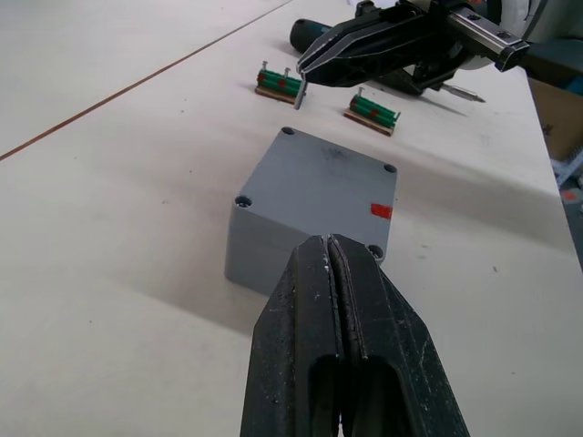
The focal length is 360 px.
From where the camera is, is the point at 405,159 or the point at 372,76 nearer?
the point at 372,76

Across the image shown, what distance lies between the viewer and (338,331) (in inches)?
2.46

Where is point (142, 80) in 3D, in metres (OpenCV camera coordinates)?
(-0.127, -0.116, 0.302)

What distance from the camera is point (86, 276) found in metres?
0.175

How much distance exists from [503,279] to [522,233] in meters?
0.066

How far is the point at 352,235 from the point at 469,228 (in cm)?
15.3

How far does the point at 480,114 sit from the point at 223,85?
301mm

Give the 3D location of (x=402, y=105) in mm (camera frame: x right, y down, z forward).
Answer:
(119, -121, 386)

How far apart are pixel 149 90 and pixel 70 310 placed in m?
0.198

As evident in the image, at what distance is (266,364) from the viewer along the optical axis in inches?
2.31

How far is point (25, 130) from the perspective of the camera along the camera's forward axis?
0.756ft

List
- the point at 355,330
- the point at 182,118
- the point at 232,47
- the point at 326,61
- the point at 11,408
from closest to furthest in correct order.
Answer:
1. the point at 355,330
2. the point at 11,408
3. the point at 326,61
4. the point at 182,118
5. the point at 232,47

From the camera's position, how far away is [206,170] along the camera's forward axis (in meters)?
0.245

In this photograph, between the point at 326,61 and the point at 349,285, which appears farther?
the point at 326,61

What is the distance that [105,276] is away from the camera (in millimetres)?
177

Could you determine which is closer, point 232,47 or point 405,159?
point 405,159

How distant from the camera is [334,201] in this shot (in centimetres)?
17.2

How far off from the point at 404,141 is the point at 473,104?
171 millimetres

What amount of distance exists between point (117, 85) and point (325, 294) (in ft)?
0.962

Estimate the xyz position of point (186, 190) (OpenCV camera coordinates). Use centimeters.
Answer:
(-6.8, -1.7, 22.8)

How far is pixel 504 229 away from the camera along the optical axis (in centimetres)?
27.9

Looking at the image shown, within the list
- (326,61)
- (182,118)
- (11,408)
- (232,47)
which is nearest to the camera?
(11,408)

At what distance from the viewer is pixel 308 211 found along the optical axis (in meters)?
0.163
